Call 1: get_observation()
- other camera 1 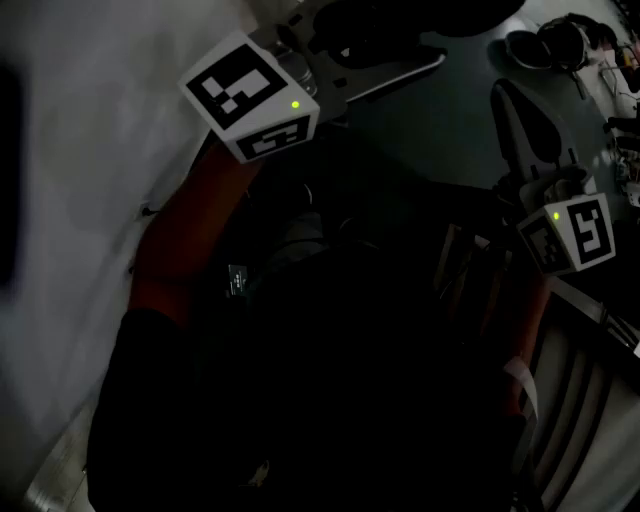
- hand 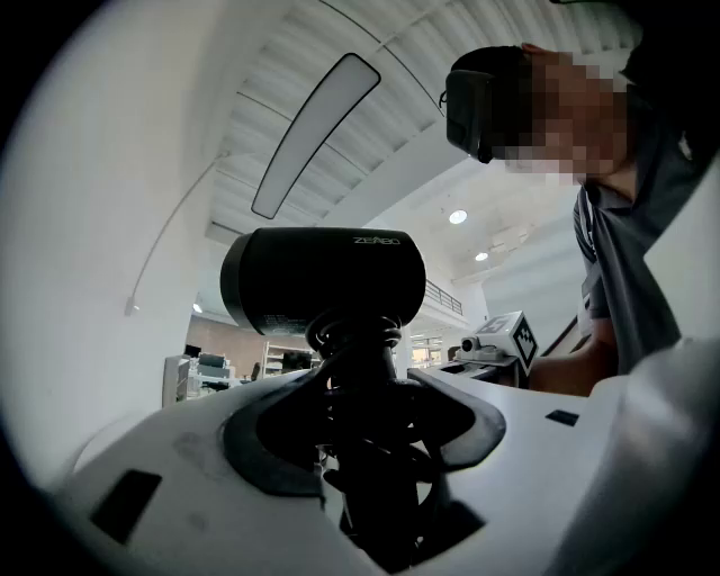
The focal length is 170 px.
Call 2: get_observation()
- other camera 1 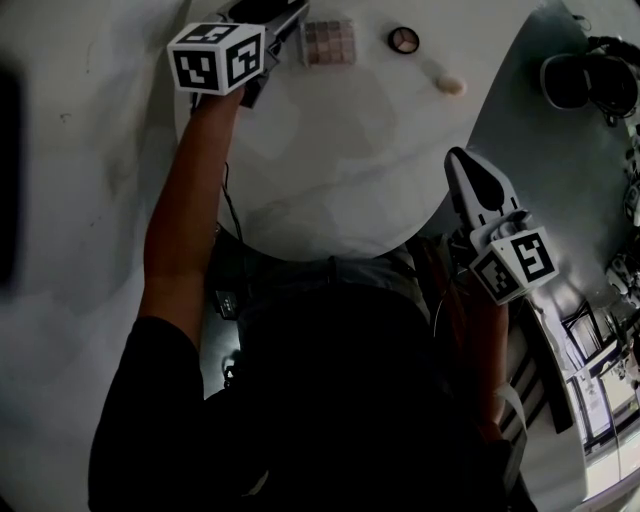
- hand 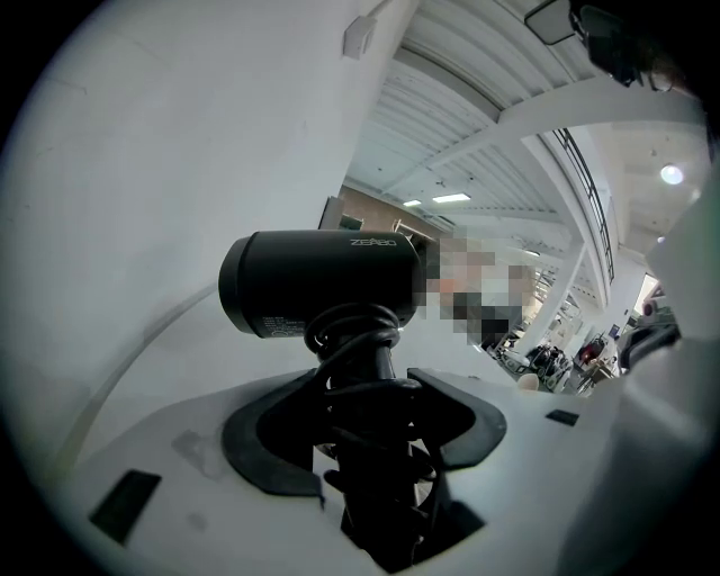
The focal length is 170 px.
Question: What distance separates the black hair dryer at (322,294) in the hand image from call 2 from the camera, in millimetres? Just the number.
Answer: 101

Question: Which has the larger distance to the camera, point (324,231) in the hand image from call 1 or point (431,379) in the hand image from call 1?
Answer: point (324,231) in the hand image from call 1

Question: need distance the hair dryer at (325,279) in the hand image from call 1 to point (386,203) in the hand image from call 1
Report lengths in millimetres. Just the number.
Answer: 1701

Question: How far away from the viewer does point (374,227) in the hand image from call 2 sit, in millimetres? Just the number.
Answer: 4682

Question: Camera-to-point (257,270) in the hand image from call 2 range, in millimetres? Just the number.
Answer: 97

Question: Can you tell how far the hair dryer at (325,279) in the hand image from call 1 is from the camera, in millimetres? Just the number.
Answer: 105

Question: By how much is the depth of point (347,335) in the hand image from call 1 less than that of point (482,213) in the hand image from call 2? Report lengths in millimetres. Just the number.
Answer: 3099

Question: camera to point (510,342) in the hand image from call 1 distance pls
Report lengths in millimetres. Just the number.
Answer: 187

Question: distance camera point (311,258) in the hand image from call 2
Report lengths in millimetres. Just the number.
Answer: 102

